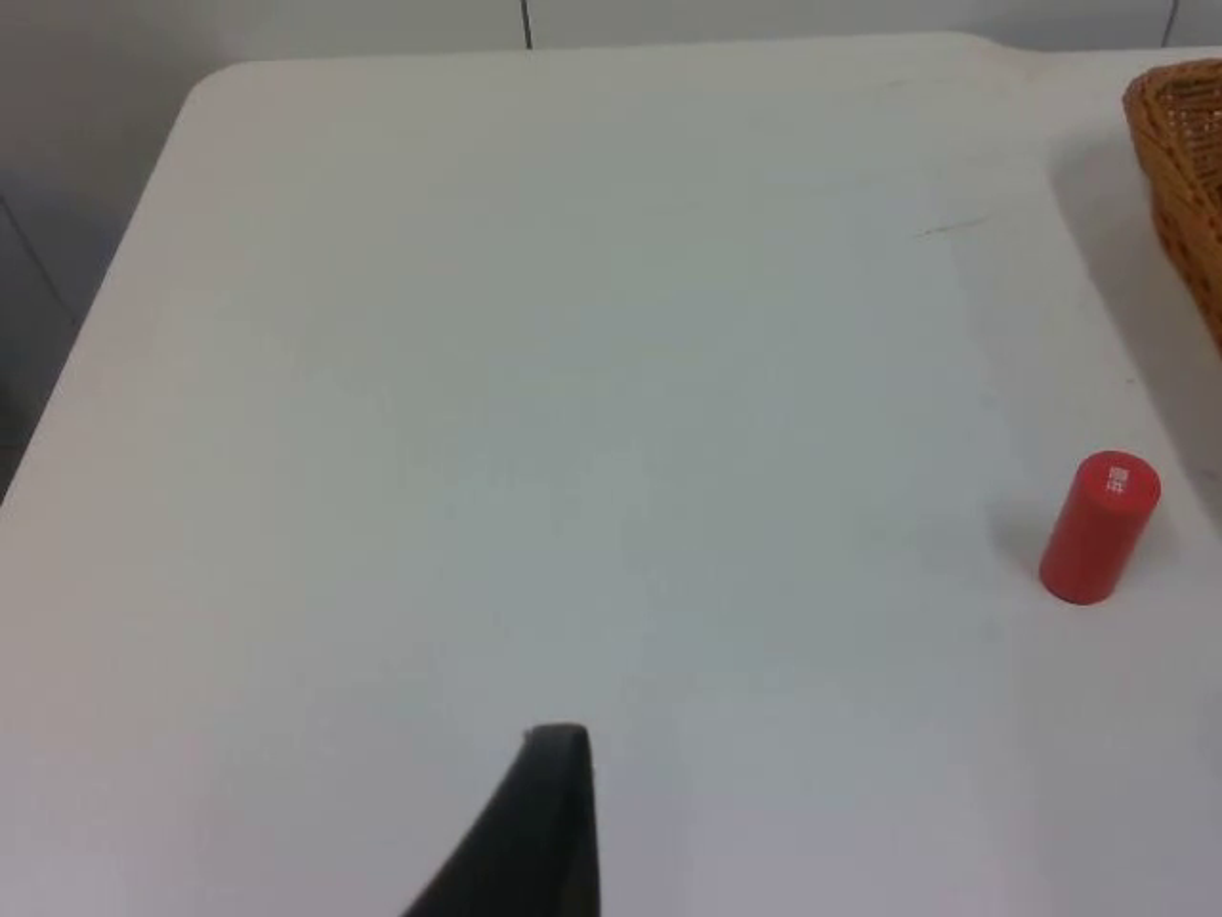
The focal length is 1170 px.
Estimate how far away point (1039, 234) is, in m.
0.615
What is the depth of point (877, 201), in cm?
63.9
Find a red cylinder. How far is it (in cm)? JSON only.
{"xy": [1098, 526], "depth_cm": 43.0}
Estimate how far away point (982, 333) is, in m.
0.566
